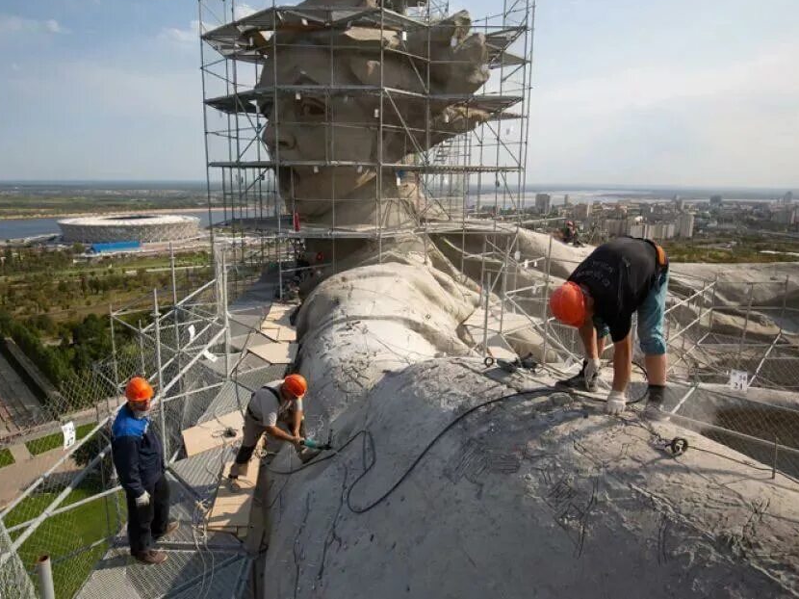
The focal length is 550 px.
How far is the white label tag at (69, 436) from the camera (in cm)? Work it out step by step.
Edges: (67, 421), (70, 446)
Actual span ≈ 24.0 cm
Span in pixels = sqrt((70 - 67)^2 + (446 - 421)^2) = 25 px
Distance from the camera = focal length * actual span / span in pixels = 550 * 24.0 / 25 = 528.0 cm
